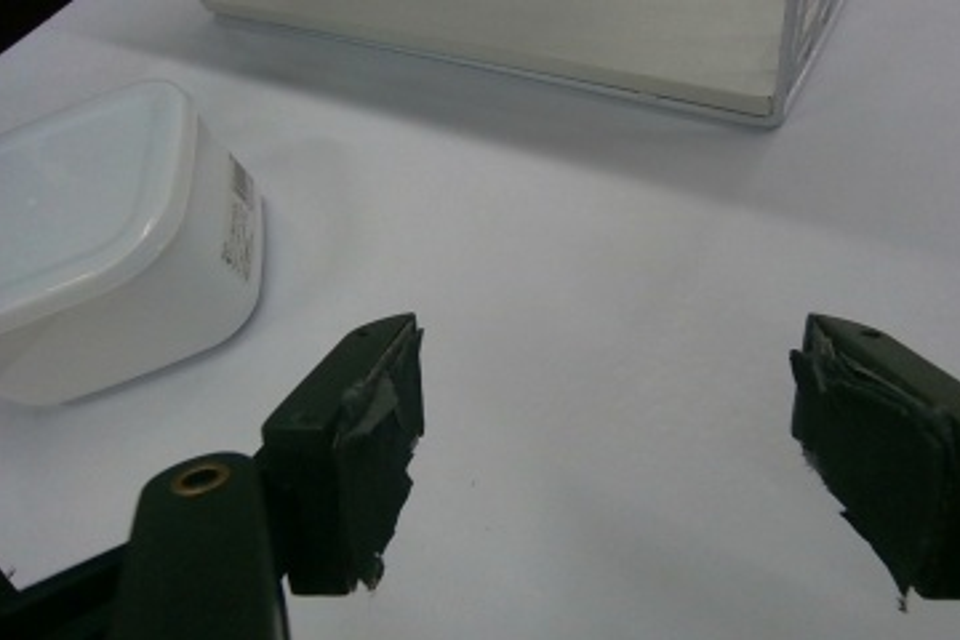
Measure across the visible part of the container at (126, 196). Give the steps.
Actual size ≈ 12.1 cm
Edges: (129, 89), (129, 377)
Size in pixels = 377 − 89 = 288 px
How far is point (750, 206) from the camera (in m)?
0.23
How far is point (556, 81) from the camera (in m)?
0.29
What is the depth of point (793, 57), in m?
0.23
